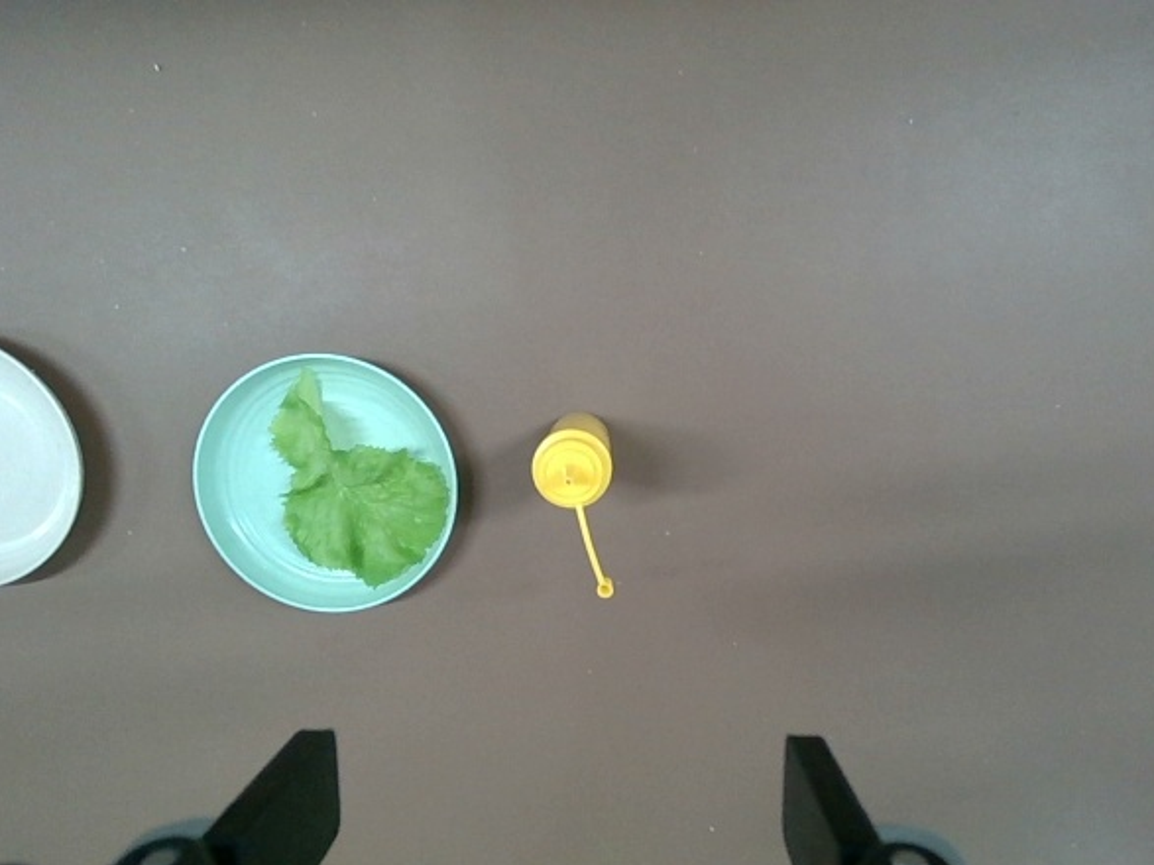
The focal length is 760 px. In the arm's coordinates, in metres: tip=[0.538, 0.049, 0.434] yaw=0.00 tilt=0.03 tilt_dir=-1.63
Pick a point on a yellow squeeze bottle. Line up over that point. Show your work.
Yellow squeeze bottle: at (571, 466)
Spot straight below the gripper: (596, 502)
Offset right in the picture ~ -0.014 m
Offset up in the picture ~ 0.023 m
Picture right, in the arm's axes = (cos(yaw), sin(yaw)) = (cos(0.00), sin(0.00)) = (1.000, 0.000)
Picture up, in the arm's axes = (-sin(yaw), cos(yaw)) = (0.000, 1.000)
Move = offset right * picture right + offset up * picture up = -0.014 * (1.000, 0.000) + 0.023 * (0.000, 1.000) = (-0.014, 0.023) m
Goal = tip + move = (0.538, 0.049) + (-0.014, 0.023) = (0.524, 0.072) m
Distance to move = sqrt((-0.014)**2 + 0.023**2) = 0.027 m
Already lined up (within 0.02 m)? 0.027 >= 0.02, so no
